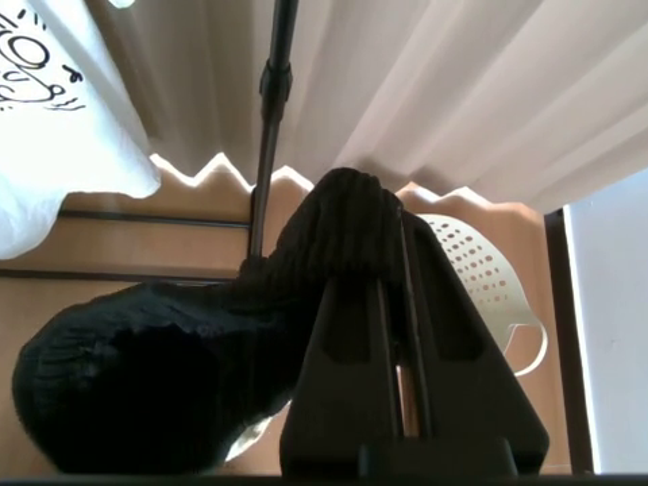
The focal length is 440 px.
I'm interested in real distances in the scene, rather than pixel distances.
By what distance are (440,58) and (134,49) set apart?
0.509 meters

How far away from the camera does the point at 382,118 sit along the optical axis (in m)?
0.951

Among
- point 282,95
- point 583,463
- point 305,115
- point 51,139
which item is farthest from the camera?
point 583,463

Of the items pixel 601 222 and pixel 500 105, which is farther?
pixel 601 222

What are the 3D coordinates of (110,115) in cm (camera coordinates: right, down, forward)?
(-31.4, -18.9, 66.7)

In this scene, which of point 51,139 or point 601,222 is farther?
point 601,222

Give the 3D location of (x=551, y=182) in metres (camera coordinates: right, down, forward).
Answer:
(0.676, -0.179, 1.256)

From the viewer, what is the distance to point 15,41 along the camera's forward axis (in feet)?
1.635

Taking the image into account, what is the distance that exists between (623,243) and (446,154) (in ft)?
1.883

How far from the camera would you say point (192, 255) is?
122.9 cm

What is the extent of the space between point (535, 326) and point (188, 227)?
0.928 metres

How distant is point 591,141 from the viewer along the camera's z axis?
101.0 cm

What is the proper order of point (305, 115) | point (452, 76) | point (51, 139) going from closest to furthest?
point (51, 139)
point (452, 76)
point (305, 115)

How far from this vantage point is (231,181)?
131.3 centimetres

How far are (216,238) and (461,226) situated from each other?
66.5 centimetres

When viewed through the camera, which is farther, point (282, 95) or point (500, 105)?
point (500, 105)

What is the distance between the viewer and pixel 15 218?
767 mm

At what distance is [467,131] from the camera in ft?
3.190

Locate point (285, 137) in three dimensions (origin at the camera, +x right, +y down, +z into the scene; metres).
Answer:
(-0.095, -0.271, 1.129)

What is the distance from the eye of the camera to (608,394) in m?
1.189

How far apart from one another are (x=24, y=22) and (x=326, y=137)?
2.140 ft

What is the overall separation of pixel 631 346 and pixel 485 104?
0.804 meters

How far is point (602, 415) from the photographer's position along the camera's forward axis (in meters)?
1.205
